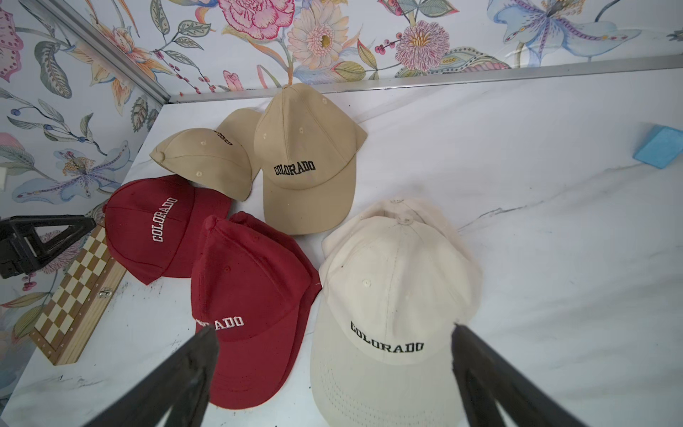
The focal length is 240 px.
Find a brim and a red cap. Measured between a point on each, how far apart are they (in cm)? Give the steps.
Brim: at (307, 211), depth ≈ 39.3 cm
Red cap: at (252, 282), depth ≈ 28.7 cm
Difference in the image plane ≈ 9.4 cm
Depth difference = 39.3 − 28.7 = 10.6 cm
Distance = √(difference in the image plane² + depth difference²) = √(9.4² + 10.6²) = 14.2 cm
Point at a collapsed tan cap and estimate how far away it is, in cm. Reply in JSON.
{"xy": [210, 156], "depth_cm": 40.7}
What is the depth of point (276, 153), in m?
0.374
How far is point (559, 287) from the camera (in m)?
0.275
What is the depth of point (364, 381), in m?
0.265
